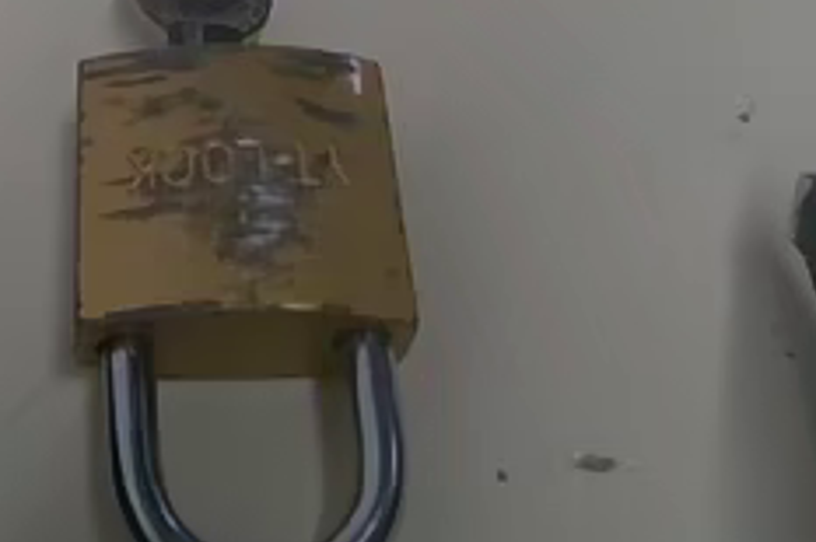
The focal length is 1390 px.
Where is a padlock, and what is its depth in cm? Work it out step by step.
Position in the image: (246, 253)
Endpoints: (79, 265), (408, 270)
Size in pixels = √((408 - 79)² + (270 - 265)²) = 329 px
True size ≈ 2.3 cm
Distance = focal length · true size / size in pixels = 1390 · 2.3 / 329 = 9.7 cm
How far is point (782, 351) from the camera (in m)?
0.10
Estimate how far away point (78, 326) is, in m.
0.10
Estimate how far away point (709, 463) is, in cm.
10.0
